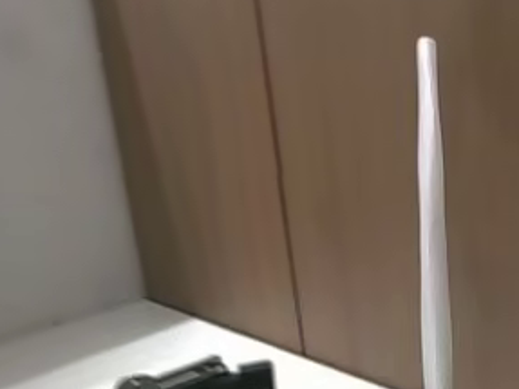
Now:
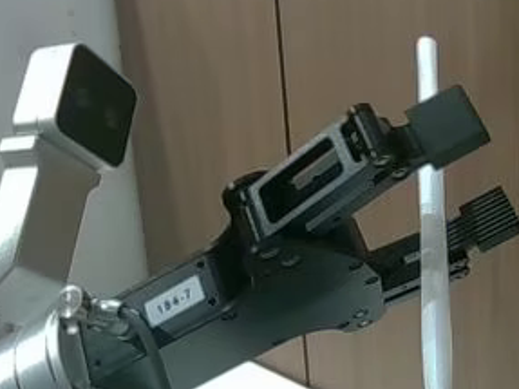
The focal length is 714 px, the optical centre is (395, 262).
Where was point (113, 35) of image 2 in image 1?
[89, 17]
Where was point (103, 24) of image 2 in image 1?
[79, 8]
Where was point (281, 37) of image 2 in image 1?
[262, 19]
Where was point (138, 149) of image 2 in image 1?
[122, 133]
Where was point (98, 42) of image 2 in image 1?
[77, 30]
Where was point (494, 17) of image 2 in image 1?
out of view
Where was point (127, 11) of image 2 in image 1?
out of view
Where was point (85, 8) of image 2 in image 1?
out of view
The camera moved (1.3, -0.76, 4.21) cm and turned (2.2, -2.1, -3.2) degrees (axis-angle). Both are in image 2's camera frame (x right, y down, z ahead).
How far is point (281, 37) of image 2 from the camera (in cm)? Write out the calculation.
Same point in image 1: (262, 19)
Lens distortion: small
Corrected for the turn = (262, 19) rotated by (-2.2, 2.1, 3.2) degrees = (303, 44)
Parallax in x = 303 - 281 = 22 px
Pixels from centre = 303 - 395 = -92 px
Depth = (focal length * move right - pixels from centre * move ahead) / parallax = (714 * 1.3 - (-92) * 4.21) / 22 = (928.2 - (-387.32)) / 22 = 1315.52 / 22 = 59.8 cm
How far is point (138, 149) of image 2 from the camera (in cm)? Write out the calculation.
Same point in image 1: (122, 133)
Lens distortion: small
Corrected for the turn = (122, 133) rotated by (-2.2, 2.1, 3.2) degrees = (160, 149)
Parallax in x = 160 - 138 = 22 px
Pixels from centre = 160 - 395 = -235 px
Depth = (focal length * move right - pixels from centre * move ahead) / parallax = (714 * 1.3 - (-235) * 4.21) / 22 = (928.2 - (-989.35)) / 22 = 1917.55 / 22 = 87.2 cm
